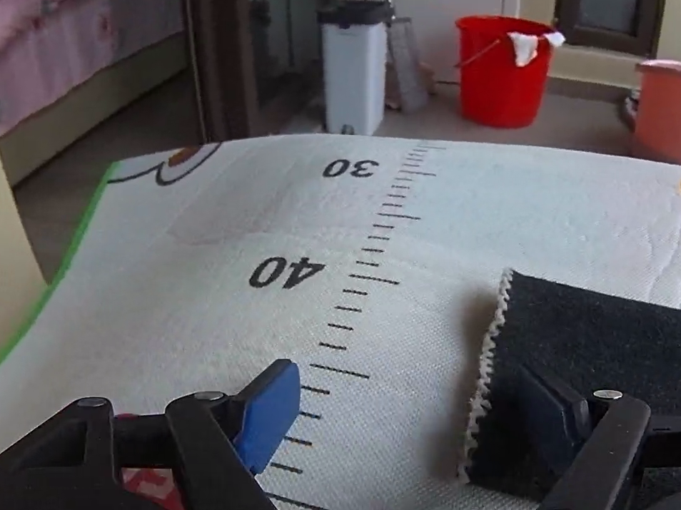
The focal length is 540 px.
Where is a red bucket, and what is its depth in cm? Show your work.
Pixel: (500, 93)
Edges: (460, 67), (546, 77)
Span in pixels = sqrt((546 - 460)^2 + (77 - 67)^2) = 87 px
True span: about 28.1 cm
Depth = focal length * true span / span in pixels = 540 * 28.1 / 87 = 174.4 cm
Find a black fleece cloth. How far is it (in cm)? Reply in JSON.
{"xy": [623, 347], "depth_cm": 16.2}
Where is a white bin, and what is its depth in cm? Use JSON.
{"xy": [353, 28], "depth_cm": 146.3}
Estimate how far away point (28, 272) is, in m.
0.54
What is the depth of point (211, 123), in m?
1.29
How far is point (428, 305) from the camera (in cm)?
21.2
